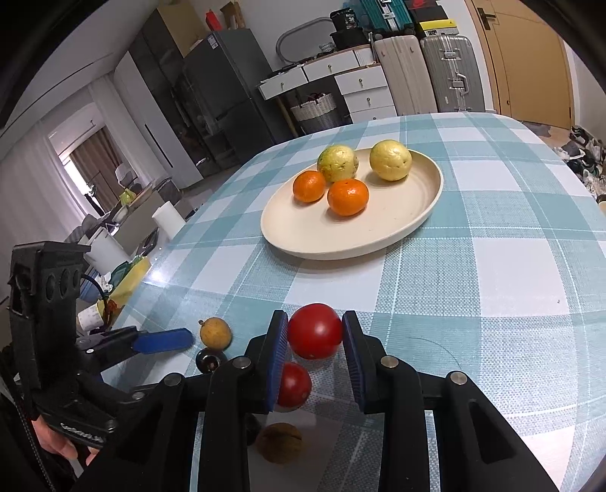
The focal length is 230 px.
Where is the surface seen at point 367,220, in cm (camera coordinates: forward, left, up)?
(23.9, -5.7, 4.4)

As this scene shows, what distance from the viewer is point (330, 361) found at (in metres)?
0.155

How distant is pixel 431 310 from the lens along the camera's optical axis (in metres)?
0.152

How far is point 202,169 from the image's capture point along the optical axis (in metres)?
2.838

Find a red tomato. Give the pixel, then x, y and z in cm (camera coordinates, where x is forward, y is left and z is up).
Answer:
(315, 330), at (10.9, -0.1, -3.3)

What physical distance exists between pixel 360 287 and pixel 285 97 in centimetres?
228.3

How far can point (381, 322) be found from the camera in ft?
0.531

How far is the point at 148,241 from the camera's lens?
0.849 metres

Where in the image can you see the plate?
(378, 235)

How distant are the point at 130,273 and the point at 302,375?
0.677 m

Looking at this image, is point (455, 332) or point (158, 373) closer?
point (455, 332)

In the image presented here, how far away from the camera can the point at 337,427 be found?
4.67 inches

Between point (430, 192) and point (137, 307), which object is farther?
point (137, 307)

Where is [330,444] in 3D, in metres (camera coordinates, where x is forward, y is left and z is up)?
(0.111, -0.011, -0.114)

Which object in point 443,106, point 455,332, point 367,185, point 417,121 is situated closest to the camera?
point 455,332

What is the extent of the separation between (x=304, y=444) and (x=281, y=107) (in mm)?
2350

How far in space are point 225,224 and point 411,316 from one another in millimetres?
333

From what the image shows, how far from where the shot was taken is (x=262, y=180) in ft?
1.521

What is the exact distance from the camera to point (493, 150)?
0.255 m
